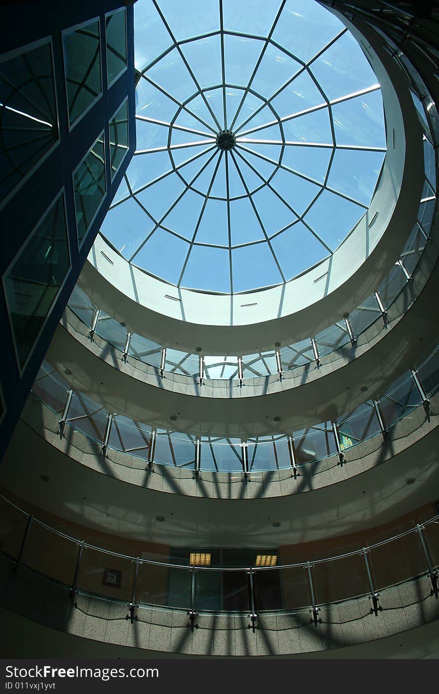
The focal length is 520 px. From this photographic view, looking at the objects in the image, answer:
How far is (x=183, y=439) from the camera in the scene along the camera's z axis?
18750 mm

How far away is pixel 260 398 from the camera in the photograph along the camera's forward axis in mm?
20984

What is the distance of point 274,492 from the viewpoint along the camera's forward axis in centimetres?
1764

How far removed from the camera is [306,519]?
1808 cm

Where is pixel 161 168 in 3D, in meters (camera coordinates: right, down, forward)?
(-2.61, -8.07, 23.56)

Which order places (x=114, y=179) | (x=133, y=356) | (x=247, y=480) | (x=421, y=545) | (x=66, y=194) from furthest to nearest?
(x=133, y=356) → (x=247, y=480) → (x=114, y=179) → (x=421, y=545) → (x=66, y=194)

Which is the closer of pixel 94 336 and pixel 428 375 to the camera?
pixel 428 375

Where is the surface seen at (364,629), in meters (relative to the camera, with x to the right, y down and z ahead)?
(3.40, 6.61, 12.19)

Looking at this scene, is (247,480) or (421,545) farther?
(247,480)

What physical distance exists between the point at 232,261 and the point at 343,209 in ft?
19.9

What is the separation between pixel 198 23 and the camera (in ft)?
63.4

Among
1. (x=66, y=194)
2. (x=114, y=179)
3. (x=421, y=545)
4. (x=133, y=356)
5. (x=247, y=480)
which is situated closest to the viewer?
(x=66, y=194)

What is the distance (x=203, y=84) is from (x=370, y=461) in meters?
15.8

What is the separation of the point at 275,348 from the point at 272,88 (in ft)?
37.1

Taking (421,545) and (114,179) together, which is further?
(114,179)

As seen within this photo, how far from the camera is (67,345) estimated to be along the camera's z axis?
19.1 m

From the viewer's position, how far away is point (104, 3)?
36.6ft

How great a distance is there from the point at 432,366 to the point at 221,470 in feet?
25.5

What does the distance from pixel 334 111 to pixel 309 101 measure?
1.10m

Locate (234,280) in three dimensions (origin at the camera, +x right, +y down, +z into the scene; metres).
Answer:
(0.79, -3.45, 27.16)

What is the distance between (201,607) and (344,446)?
7453 millimetres

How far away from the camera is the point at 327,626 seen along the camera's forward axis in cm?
1256

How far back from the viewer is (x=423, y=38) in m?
7.40
